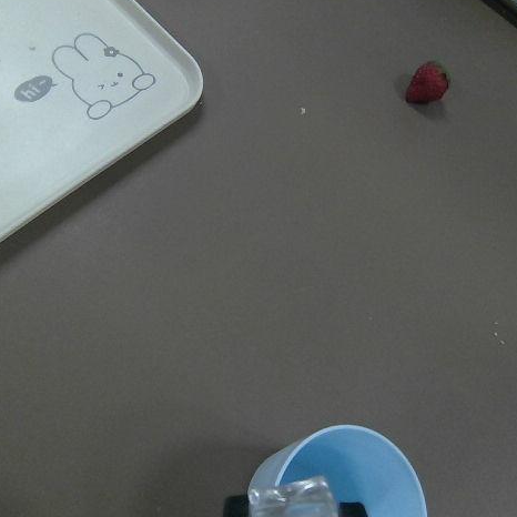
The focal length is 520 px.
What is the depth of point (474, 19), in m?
0.514
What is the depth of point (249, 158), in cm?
38.2
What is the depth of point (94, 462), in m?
0.283
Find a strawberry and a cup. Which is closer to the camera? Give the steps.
Strawberry: pixel (429, 81), depth ~ 43.0 cm
Cup: pixel (367, 472), depth ~ 27.0 cm
Comparison: 27.0 < 43.0
Answer: cup
